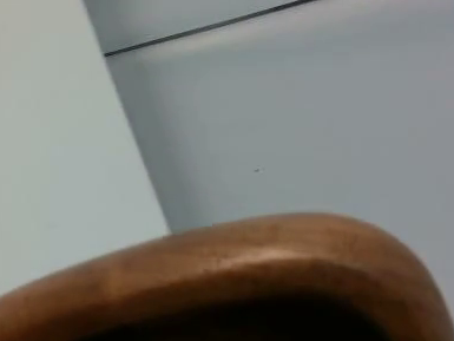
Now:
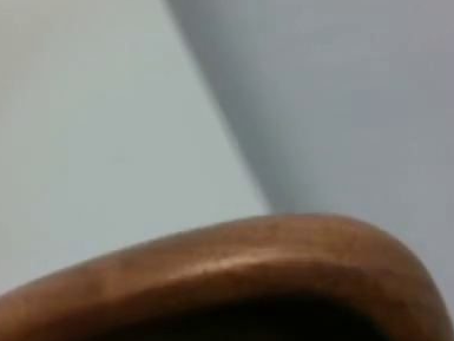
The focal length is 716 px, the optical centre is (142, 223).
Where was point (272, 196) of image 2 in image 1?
hidden
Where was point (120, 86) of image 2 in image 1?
[55, 158]
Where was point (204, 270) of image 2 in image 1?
moved
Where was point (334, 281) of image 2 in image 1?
on the gripper
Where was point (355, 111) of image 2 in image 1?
[270, 198]
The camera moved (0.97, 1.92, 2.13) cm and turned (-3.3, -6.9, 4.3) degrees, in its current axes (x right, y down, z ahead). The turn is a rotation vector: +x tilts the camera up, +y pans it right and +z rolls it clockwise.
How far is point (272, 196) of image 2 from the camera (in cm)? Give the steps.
Same point in image 1: hidden, so can't triangulate
Estimated depth ≈ 60.7 cm
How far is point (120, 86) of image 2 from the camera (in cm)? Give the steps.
Same point in image 1: (55, 158)
Lens distortion: small
Without the rotation = (55, 158) rotated by (3.3, 6.9, -4.3) degrees = (135, 120)
Parallax in y = 120 - 86 = 34 px
Pixels from centre = 120 - 223 = -103 px
Depth = (focal length · move down - pixels from centre · move ahead) / parallax = (716 · 1.92 - (-103) · 2.13) / 34 = (1374.72 - (-219.39)) / 34 = 1594.11 / 34 = 46.9 cm
